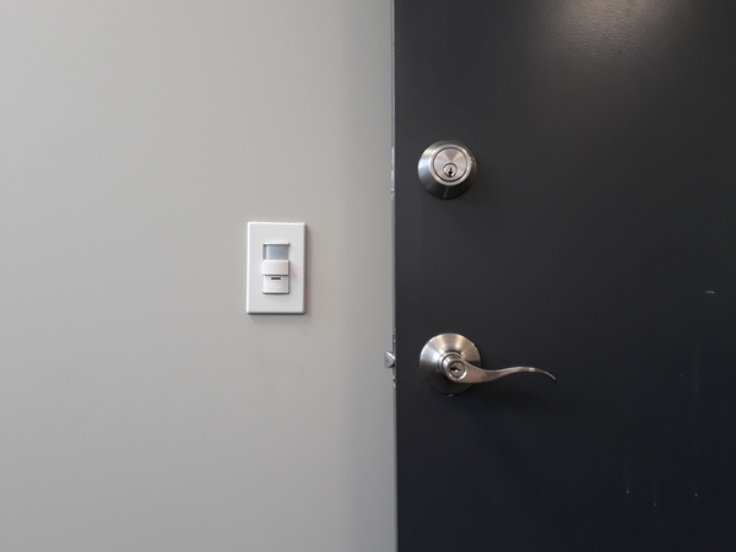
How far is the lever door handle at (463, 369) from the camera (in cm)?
58.2
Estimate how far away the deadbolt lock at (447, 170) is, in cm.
61.3
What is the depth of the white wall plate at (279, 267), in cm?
73.7
